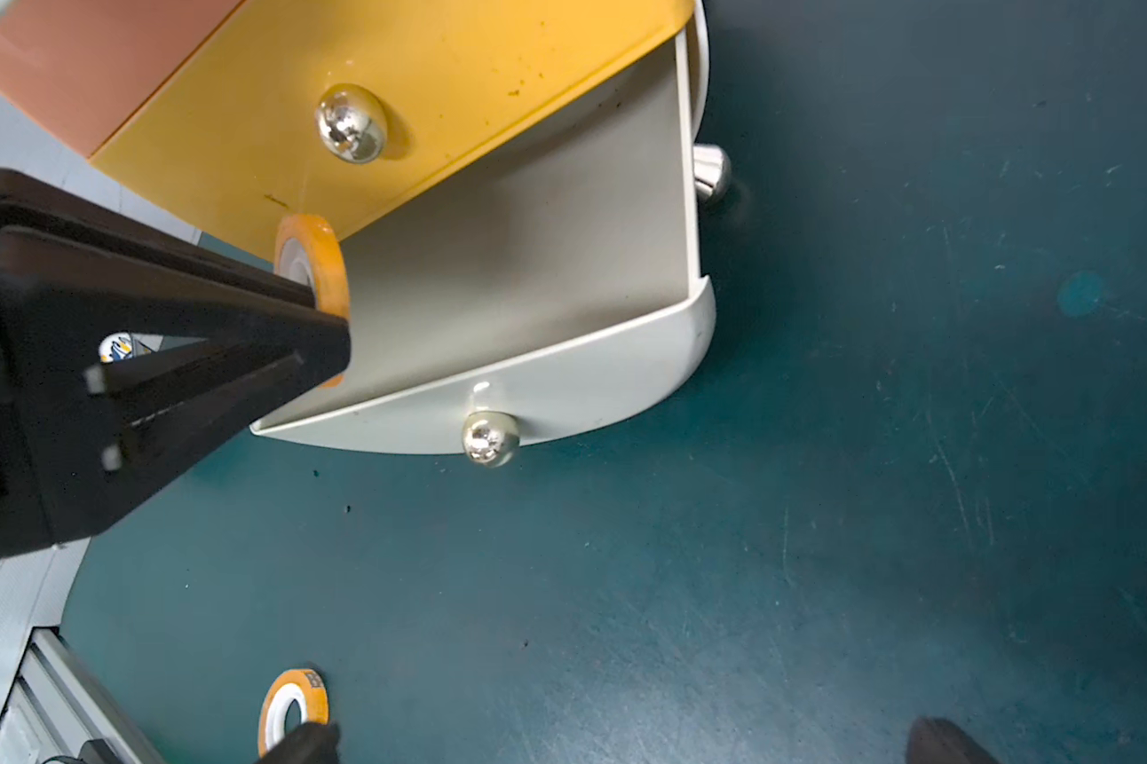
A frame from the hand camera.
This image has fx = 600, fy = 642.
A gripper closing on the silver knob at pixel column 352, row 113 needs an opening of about 22 millimetres.
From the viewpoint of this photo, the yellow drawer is 183 millimetres away.
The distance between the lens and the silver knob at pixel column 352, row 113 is 198 millimetres.
